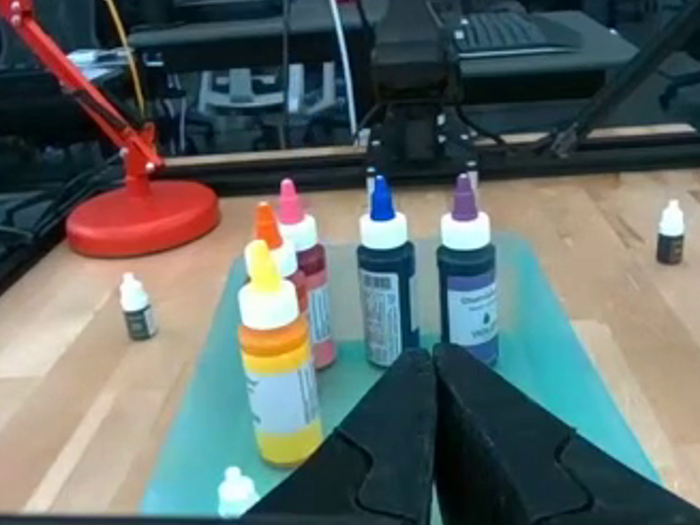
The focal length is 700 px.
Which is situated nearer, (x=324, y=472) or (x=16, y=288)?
(x=324, y=472)

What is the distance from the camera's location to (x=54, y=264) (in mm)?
640

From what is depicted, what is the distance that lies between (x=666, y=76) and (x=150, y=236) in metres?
0.573

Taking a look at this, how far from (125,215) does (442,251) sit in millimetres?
379

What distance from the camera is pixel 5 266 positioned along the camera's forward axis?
0.611 m

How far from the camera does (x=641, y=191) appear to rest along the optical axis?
0.666m

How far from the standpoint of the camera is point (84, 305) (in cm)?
55.6

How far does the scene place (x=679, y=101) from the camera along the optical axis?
756 mm

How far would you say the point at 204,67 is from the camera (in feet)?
3.289

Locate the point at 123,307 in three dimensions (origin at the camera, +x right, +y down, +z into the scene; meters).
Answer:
(-0.162, 0.032, 0.500)

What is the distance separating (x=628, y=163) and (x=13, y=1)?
0.623m

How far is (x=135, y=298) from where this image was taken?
0.497 metres

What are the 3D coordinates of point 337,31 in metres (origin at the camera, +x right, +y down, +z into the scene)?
(-0.016, -0.304, 0.910)

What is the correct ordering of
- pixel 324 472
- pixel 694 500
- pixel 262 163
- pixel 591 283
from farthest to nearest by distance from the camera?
1. pixel 262 163
2. pixel 591 283
3. pixel 694 500
4. pixel 324 472

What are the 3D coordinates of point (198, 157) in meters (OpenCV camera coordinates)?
(-0.181, -0.126, 0.834)

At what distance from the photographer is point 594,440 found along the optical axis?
35.3 cm

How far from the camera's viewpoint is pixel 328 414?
40.0 centimetres

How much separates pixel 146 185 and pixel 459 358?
642 millimetres

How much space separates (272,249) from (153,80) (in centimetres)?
80.5

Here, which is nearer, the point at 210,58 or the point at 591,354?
the point at 591,354

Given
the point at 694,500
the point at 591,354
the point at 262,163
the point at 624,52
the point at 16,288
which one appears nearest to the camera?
the point at 694,500

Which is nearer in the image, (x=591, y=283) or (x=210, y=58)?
(x=591, y=283)

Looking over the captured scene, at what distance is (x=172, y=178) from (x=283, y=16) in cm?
32.6
